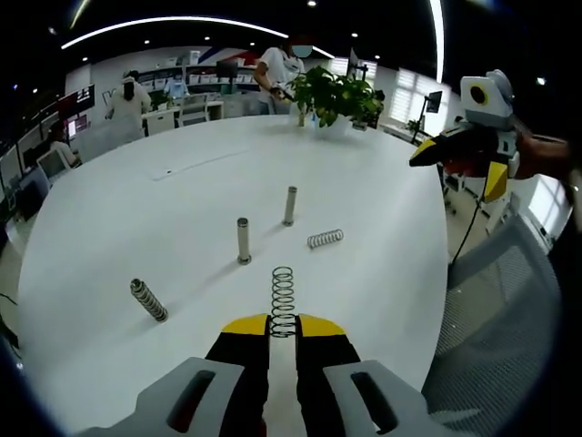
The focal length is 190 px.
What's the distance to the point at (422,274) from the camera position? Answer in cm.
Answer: 22.7 cm
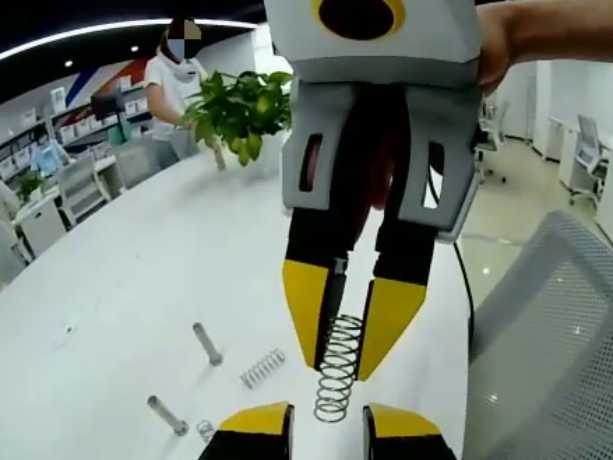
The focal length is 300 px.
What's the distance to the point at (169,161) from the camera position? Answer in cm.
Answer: 145.2 cm
